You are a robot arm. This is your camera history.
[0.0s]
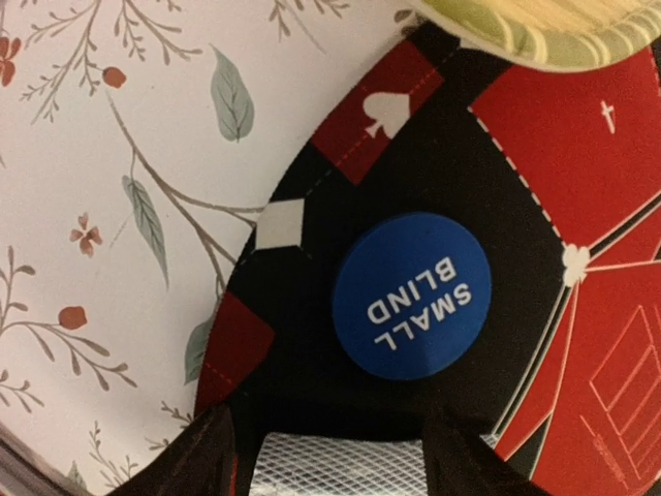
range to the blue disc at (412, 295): 93 millimetres
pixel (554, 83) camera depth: 96 millimetres
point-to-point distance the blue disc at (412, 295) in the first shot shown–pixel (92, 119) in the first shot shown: 102 millimetres
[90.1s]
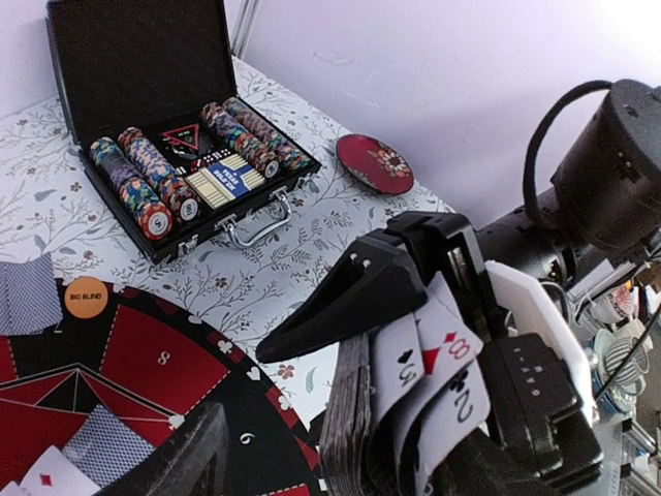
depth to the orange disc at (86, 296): 301 millimetres
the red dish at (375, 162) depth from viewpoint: 644 millimetres
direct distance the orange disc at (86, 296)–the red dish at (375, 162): 524 millimetres
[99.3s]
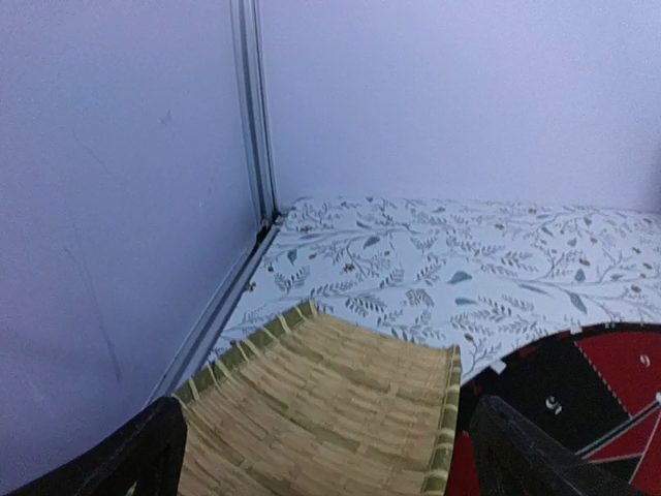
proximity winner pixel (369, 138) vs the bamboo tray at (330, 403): the bamboo tray at (330, 403)
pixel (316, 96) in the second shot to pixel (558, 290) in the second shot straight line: 732 millimetres
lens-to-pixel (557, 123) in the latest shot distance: 431 millimetres
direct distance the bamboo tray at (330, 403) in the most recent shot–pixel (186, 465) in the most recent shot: 100 millimetres
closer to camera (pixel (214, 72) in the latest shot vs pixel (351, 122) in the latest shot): pixel (214, 72) in the latest shot
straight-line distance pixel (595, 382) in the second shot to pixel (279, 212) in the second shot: 669 millimetres
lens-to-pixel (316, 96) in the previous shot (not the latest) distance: 765 millimetres
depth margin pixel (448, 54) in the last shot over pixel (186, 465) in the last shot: 252 millimetres
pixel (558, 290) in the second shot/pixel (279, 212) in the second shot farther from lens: pixel (279, 212) in the second shot
